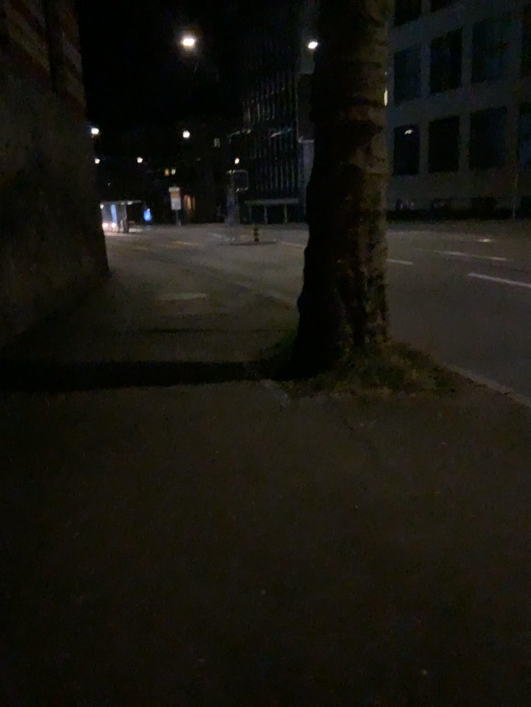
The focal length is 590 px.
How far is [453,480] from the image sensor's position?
3238mm

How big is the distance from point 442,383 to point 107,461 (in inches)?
104

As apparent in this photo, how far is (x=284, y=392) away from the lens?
181 inches

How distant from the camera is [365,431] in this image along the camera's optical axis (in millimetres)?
3861

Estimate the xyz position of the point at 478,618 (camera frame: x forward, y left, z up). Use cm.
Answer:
(218, -79, -101)

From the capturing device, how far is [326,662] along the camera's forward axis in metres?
1.97

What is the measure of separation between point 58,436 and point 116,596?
1.82 m

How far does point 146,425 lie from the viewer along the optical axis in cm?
404

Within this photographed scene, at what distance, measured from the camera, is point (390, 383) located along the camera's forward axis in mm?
4594

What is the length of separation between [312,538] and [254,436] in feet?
3.95

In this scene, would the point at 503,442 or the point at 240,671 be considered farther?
the point at 503,442

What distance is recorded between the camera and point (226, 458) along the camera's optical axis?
3529 mm

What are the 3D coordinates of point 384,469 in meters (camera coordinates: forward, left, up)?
(3.36, -0.68, -0.70)

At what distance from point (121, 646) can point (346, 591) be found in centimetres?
86

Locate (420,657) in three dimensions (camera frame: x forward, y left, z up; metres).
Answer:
(1.99, -0.53, -1.05)

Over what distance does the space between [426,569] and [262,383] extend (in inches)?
100

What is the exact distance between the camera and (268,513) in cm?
292

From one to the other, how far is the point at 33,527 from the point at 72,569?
45cm

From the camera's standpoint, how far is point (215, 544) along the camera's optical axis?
2.66 meters
